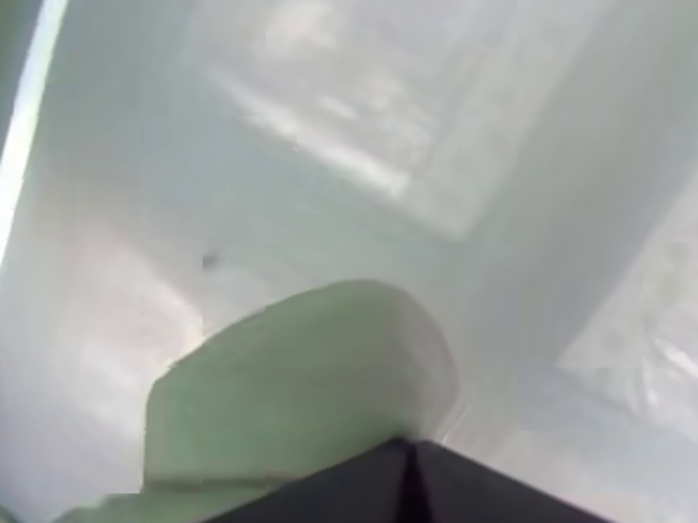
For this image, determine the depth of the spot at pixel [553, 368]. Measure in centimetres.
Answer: That's 59.5 cm.
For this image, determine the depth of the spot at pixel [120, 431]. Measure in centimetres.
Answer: That's 72.6 cm.
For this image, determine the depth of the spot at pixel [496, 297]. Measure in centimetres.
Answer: That's 58.5 cm.
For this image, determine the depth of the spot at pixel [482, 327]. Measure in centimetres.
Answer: That's 59.6 cm.
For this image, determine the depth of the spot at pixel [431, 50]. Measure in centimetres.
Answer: That's 52.7 cm.
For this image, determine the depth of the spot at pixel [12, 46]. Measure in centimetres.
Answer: That's 61.1 cm.
